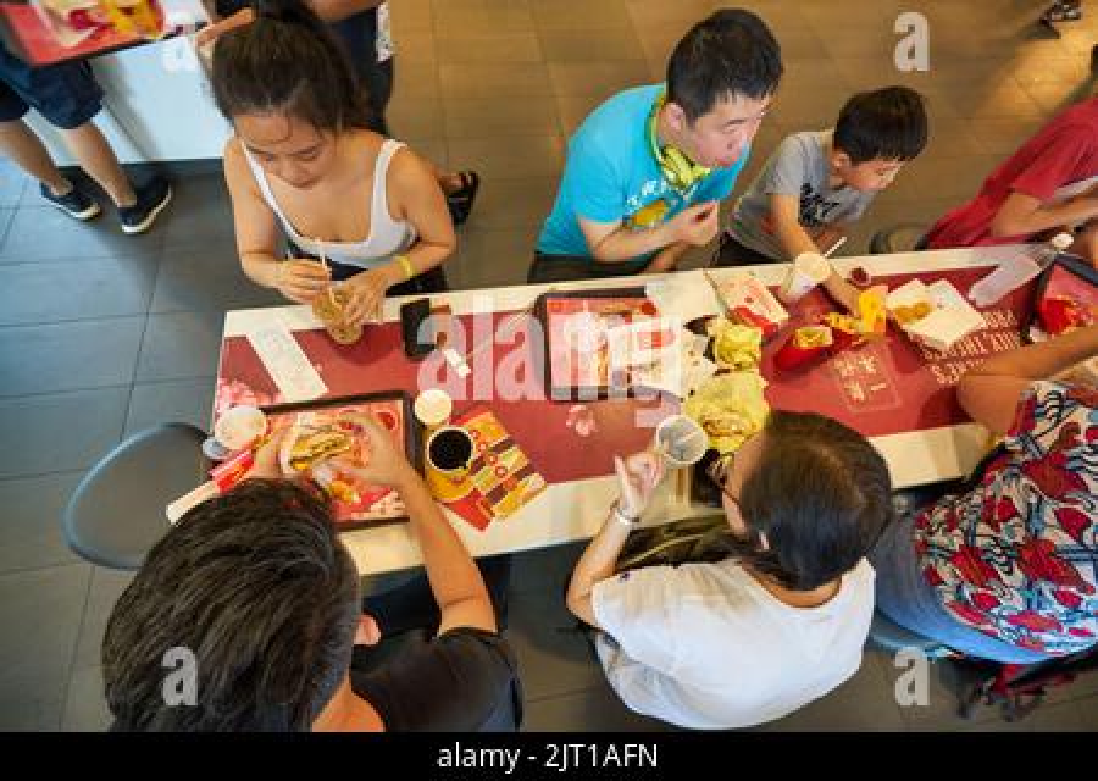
The woman in white top near x=750, y=584 sits 1.3 meters from the camera.
Taking depth into account, the woman in white top near x=750, y=584 and the person in black top near x=298, y=623 are 0.7 meters apart.
In this photo, of the white t-shirt near x=725, y=643 and the point at x=179, y=652, the more distant one is the white t-shirt near x=725, y=643.
Of the person in black top near x=298, y=623 and the teal t-shirt near x=620, y=176, the shallower in depth is the person in black top.
The camera sees the point at x=10, y=572 at a depth of 2.1 meters.
Between the teal t-shirt near x=620, y=176 and the white t-shirt near x=725, y=643, the distance is 1.1 meters.
From the viewpoint of this photo, the point at x=425, y=513 is 1.4 meters away.
